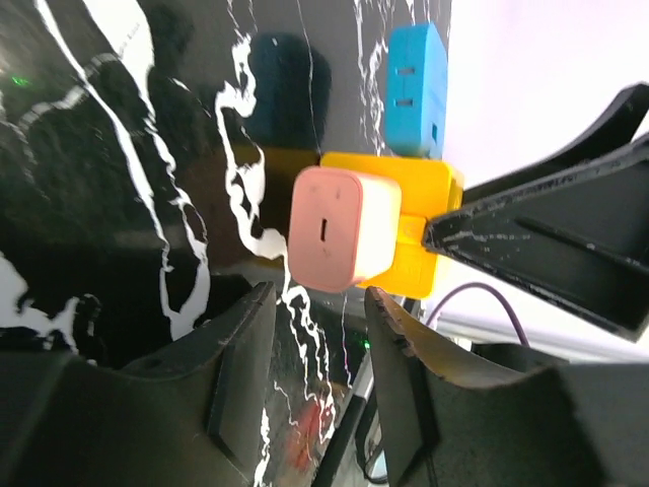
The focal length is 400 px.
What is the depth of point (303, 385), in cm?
20.7
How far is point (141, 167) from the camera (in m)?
0.094
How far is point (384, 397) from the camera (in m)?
0.118
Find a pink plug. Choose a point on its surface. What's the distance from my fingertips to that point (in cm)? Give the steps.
Where the fingertips would meet: at (320, 298), depth ≈ 14.9 cm
Pink plug: at (340, 228), depth ≈ 13.1 cm
Forward = object depth - fingertip depth = 13.1 - 14.9 = -1.8 cm
Right of the fingertips ≈ 0.7 cm
Down from the fingertips ≈ -2.5 cm
Distance = √(forward² + right² + down²) = √((-1.8)² + 0.7² + (-2.5)²) = 3.2 cm
